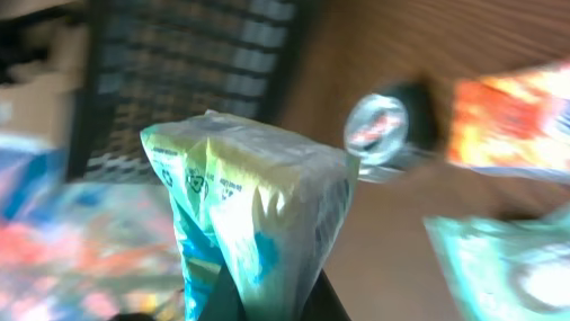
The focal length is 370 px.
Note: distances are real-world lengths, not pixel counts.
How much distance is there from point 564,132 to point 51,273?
128.8 cm

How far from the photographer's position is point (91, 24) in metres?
0.38

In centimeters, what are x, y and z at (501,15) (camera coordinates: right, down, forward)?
(13.6, -9.2, 23.6)

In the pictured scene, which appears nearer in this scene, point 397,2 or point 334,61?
point 397,2

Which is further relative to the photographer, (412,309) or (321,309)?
(412,309)

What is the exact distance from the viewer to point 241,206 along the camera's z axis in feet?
0.24

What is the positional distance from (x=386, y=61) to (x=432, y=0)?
0.06 metres

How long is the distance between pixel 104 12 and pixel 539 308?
43.5 cm

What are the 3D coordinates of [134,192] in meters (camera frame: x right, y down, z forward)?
(-0.433, 0.091, 1.025)

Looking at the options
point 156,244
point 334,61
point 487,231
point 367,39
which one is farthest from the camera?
point 156,244

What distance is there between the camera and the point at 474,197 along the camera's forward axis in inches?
9.07

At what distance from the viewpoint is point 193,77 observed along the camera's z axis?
0.47m

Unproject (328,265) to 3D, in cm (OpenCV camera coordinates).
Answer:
(4.1, 10.0, 35.6)

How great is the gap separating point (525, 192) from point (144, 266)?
46.58 inches

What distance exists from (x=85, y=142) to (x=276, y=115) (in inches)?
10.42

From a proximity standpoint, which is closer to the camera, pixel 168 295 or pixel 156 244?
pixel 156 244

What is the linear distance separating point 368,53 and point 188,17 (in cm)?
21.7

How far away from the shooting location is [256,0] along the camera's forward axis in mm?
442

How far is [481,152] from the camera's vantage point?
19.7cm

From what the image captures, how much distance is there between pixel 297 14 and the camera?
47.0 centimetres

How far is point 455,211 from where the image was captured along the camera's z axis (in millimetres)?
241

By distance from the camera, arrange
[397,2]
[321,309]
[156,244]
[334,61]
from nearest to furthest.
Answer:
[321,309] → [397,2] → [334,61] → [156,244]

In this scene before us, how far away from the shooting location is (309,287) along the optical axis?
0.07 metres
